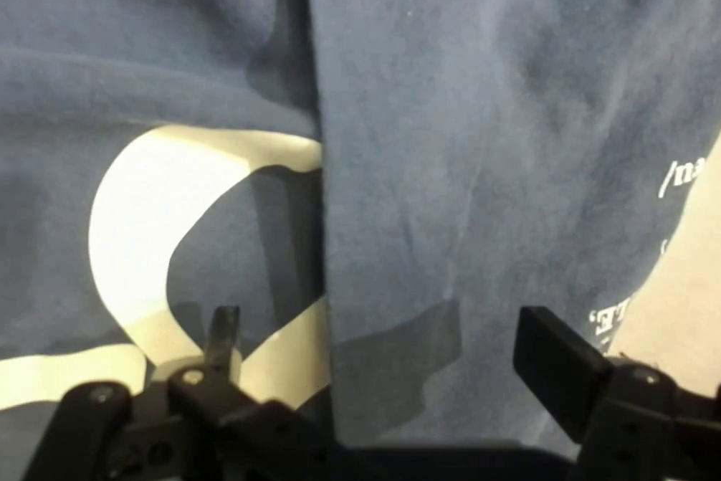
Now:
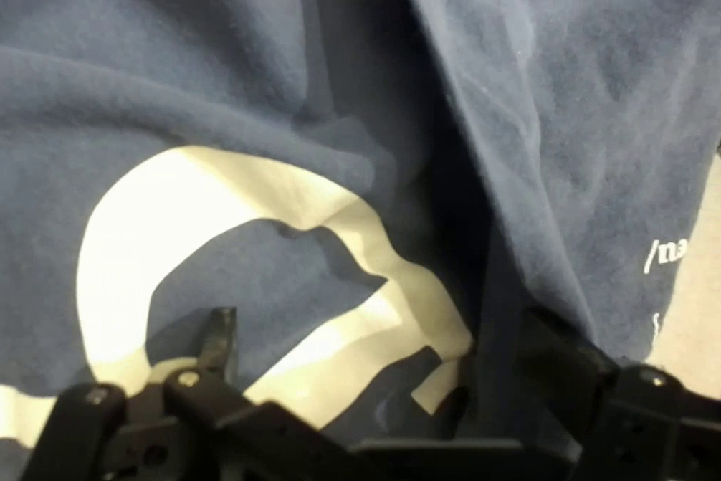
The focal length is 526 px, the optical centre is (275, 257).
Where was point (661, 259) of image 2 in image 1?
[677, 181]
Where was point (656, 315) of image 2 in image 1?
[664, 242]
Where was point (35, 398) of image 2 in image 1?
[51, 362]
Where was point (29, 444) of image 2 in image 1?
[52, 401]
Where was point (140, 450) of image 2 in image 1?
on the gripper
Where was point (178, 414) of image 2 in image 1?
on the gripper
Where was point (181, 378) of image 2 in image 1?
on the gripper
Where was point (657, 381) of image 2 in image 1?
on the gripper
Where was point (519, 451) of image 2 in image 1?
on the gripper
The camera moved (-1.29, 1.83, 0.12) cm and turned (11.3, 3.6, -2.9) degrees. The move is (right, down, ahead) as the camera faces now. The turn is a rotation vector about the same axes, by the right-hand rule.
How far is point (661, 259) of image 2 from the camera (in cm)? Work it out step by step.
Match in image 1: (677, 181)
Lens distortion: small
With the camera's turn undone = (677, 181) rotated by (-11.3, -3.6, 2.9) degrees = (626, 305)
Parallax in y = 305 - 259 = 46 px
Pixels from centre = 305 - 257 = 48 px
Depth = (focal length * move down - pixels from centre * move ahead) / parallax = (526 * 1.83 - 48 * 0.12) / 46 = (962.58 - 5.76) / 46 = 956.82 / 46 = 20.8 cm
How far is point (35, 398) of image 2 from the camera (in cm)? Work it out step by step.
Match in image 1: (51, 362)
Lens distortion: small
With the camera's turn undone = (51, 362) rotated by (-11.3, -3.6, 2.9) degrees = (-13, 467)
Parallax in y = 467 - 398 = 69 px
Pixels from centre = 467 - 257 = 210 px
Depth = (focal length * move down - pixels from centre * move ahead) / parallax = (526 * 1.83 - 210 * 0.12) / 69 = (962.58 - 25.2) / 69 = 937.38 / 69 = 13.6 cm
